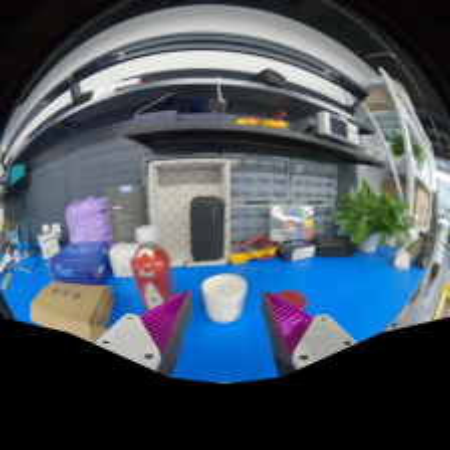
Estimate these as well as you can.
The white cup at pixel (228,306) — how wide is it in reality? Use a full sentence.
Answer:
To fit around the white cup at pixel (228,306), the fingers should spread 0.077 meters.
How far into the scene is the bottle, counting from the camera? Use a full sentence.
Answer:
In camera coordinates, the bottle has a depth of 0.233 meters.
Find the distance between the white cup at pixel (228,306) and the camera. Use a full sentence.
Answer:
Looking through the camera, the white cup at pixel (228,306) is about 0.311 meters away.
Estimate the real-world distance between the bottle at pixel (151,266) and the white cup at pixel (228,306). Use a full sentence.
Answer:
A straight line from the bottle at pixel (151,266) to the white cup at pixel (228,306) would be 0.167 meters long.
